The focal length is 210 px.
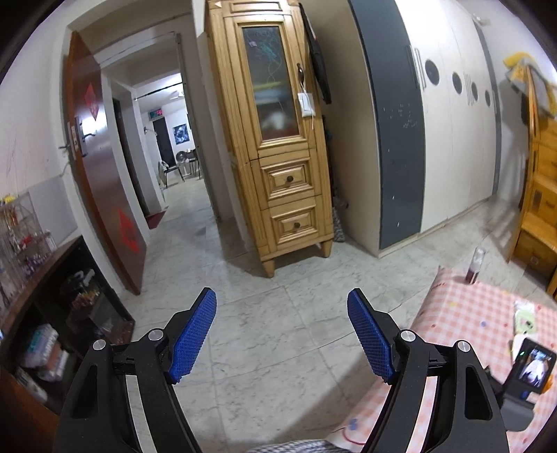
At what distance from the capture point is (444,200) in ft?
3.951

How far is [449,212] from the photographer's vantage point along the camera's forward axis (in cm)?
128.0

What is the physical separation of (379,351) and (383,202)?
109.4 cm

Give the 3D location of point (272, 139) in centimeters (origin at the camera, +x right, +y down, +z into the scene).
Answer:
(-4.3, -44.7, 91.4)

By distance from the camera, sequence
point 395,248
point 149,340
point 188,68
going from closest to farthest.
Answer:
point 149,340 → point 395,248 → point 188,68

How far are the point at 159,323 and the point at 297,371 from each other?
32.81 inches

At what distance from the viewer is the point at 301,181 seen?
1028 mm

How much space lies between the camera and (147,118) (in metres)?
4.711

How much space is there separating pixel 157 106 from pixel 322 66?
6.076 meters

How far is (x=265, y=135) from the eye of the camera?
35.39 inches

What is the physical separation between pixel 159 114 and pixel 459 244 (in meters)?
7.060

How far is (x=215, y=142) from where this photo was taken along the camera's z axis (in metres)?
1.767

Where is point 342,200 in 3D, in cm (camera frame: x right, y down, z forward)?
(40.1, -23.9, 135.5)

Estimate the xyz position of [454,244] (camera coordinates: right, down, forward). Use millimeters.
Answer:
(1192, 50, 1129)

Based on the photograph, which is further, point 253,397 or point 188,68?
point 188,68

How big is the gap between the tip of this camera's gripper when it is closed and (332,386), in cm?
73.2

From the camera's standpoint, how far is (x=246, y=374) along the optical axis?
2.391 feet

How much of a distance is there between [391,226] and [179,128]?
242.14 inches

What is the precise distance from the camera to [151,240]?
2.117 m

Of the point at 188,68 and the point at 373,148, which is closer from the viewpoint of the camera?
the point at 373,148

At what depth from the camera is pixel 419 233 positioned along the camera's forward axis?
123.8 centimetres

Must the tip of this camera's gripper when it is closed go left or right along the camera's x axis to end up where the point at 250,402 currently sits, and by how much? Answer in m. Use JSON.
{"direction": "left", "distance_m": 0.114}

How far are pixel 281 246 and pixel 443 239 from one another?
1151 millimetres

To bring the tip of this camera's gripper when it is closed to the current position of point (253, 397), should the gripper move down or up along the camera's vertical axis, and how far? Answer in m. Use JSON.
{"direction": "down", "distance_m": 0.559}

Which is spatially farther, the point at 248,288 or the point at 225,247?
the point at 225,247

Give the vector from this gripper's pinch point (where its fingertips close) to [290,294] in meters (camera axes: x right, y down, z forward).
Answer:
(0.046, 0.266, 0.970)

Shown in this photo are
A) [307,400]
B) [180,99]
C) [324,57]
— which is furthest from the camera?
[180,99]
